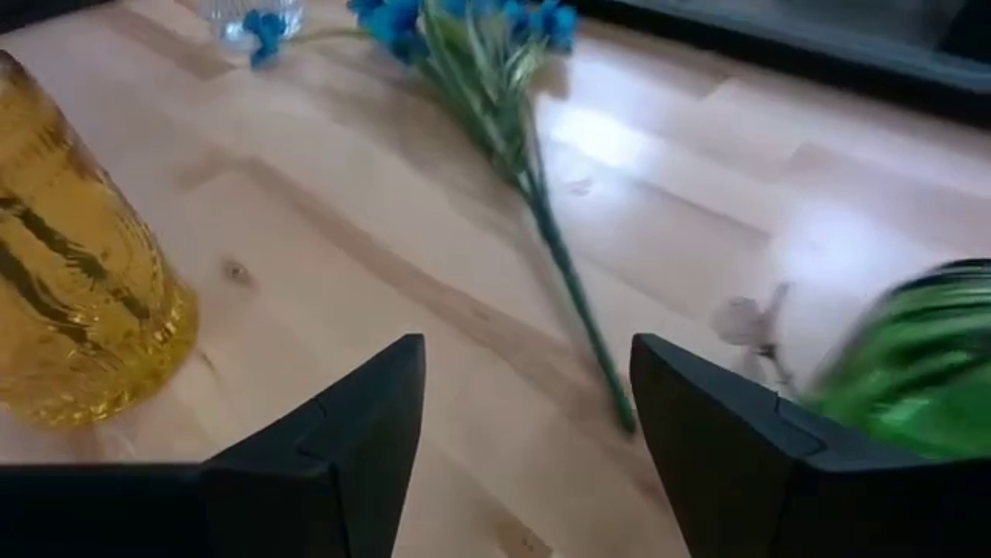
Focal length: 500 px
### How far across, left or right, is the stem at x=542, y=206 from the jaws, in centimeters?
Roughly 1.0 cm right for the stem at x=542, y=206.

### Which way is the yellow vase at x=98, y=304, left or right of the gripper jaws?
left

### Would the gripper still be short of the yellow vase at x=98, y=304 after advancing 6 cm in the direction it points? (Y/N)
N

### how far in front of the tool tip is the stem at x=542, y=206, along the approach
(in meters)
About 0.115 m along the axis.

